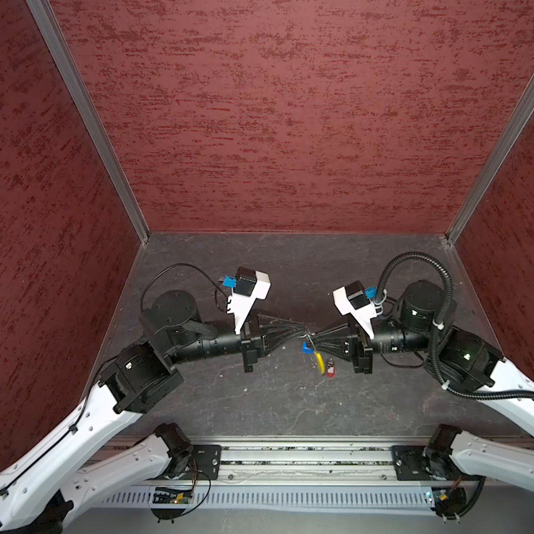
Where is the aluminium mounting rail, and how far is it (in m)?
(242, 463), 0.767 m
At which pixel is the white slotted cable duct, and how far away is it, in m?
(204, 499), 0.698 m
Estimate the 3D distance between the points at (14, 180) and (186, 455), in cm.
66.9
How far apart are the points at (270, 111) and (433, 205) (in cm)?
67.8
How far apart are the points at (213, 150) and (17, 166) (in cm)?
49.0
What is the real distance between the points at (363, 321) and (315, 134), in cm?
65.7
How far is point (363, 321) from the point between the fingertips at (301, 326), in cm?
9.7
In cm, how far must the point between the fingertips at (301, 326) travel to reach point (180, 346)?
18.7
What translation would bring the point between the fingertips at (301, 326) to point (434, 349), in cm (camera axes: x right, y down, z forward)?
19.9, 2.9, -3.2
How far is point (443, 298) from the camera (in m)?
0.462
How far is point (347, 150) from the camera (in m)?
0.991
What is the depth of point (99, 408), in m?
0.419
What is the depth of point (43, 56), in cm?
76.0
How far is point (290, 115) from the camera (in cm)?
90.4
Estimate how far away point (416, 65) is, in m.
0.813
